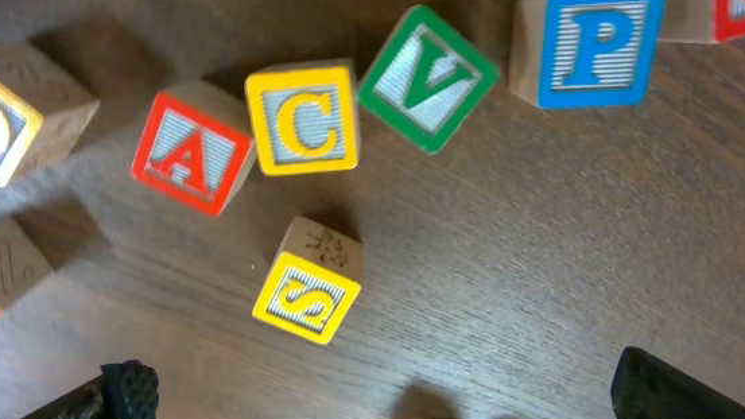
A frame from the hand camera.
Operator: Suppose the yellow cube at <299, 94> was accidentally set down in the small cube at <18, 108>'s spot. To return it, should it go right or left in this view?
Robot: right
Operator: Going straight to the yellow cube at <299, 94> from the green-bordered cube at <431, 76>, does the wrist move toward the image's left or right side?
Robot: left
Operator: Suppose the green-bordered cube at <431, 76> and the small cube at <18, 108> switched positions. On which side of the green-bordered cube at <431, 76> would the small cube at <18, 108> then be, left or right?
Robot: right
